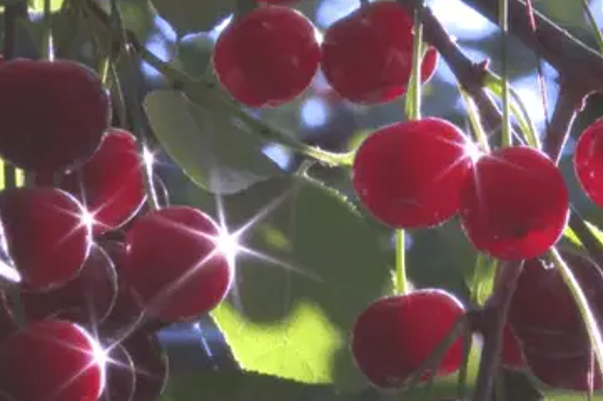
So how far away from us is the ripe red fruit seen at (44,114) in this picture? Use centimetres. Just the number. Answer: 32.2
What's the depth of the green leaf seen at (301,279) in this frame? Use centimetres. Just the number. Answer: 38.7
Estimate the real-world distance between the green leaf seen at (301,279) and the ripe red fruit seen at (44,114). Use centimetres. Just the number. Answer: 8.2
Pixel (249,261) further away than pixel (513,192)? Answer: yes
